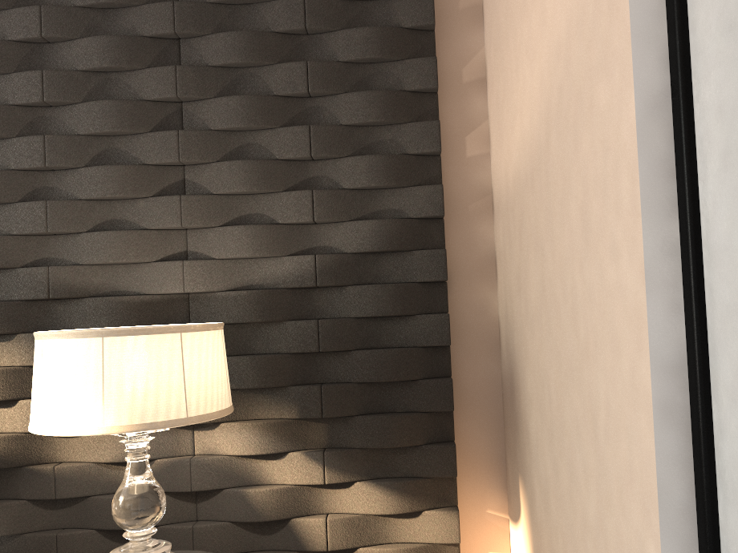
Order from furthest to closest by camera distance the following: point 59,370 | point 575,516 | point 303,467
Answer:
point 303,467
point 59,370
point 575,516

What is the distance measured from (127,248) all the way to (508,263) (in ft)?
3.76

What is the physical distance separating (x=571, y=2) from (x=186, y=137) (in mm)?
1448

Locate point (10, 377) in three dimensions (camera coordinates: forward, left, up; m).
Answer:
(2.22, 1.07, -0.30)

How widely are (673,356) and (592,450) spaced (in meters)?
0.33

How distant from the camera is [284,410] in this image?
2179 mm

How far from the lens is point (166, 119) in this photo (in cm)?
225

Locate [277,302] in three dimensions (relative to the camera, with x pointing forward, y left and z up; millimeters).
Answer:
(2182, 277, -80)

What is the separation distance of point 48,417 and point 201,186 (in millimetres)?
876

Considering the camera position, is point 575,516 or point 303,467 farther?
point 303,467

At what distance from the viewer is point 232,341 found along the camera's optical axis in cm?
220

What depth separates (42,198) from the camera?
89.1 inches

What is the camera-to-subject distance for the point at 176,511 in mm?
2193

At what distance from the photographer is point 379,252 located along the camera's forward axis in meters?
2.19

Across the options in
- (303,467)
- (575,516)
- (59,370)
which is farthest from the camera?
(303,467)

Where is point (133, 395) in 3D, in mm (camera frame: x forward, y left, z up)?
(1591, 512, -260)

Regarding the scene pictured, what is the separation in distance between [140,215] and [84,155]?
0.82 ft

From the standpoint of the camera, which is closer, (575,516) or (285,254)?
(575,516)

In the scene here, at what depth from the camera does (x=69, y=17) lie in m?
2.26

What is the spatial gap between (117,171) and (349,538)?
4.30 feet

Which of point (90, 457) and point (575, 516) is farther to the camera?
point (90, 457)

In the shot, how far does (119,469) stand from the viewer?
2.21 meters

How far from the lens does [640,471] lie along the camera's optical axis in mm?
802
